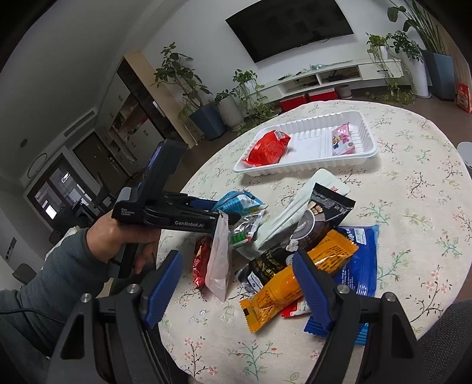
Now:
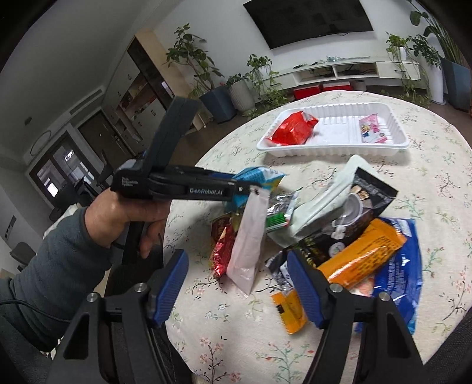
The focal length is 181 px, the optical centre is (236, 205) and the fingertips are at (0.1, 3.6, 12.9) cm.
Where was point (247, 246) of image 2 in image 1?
[216, 261]
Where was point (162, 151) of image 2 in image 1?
[155, 186]
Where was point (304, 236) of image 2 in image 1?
[266, 249]
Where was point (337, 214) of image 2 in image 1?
[296, 229]
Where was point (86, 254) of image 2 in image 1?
[87, 268]
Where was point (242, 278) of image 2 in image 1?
[216, 287]
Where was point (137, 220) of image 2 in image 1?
[132, 242]
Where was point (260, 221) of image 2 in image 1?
[223, 239]
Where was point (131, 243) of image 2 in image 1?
[126, 261]
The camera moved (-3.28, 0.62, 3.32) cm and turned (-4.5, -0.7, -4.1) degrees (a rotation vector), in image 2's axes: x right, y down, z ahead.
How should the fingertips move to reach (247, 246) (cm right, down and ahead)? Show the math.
Same point in image 1: (216, 261)
Lens distortion: small
Corrected for the turn = (216, 261) rotated by (4.5, 0.7, 4.1) degrees = (215, 244)
Shift in x = 215 − 247 = -32 px
Pixels from centre = 215 − 236 = -21 px
Depth = (focal length × move right − pixels from centre × move ahead) / shift = (181 × (-3.28) − (-21) × 3.32) / (-32) = (-593.68 − (-69.72)) / (-32) = -523.96 / (-32) = 16.4 cm
Right of the camera = (x − centre x) × depth / focal length = (247 − 236) × 16.4 / 181 = 1.0 cm
Down from the camera = (y − centre y) × depth / focal length = (246 − 205) × 16.4 / 181 = 3.7 cm
Offset = (right, down, depth) − fingertips = (1.0, 3.7, 16.4) − (0.1, 3.6, 12.9) = (0.9, 0.1, 3.5) cm
Between the fingers? no
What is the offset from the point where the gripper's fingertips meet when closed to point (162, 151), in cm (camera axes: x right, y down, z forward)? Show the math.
Same point in image 1: (155, 186)
Lens distortion: too large to triangulate
Depth ≈ 15.7 cm
Right of the camera ≈ -7.1 cm
Down from the camera ≈ -5.1 cm
Offset = (right, down, depth) − fingertips = (-7.1, -5.1, 15.7) − (0.1, 3.6, 12.9) = (-7.2, -8.7, 2.8) cm
Between the fingers? no
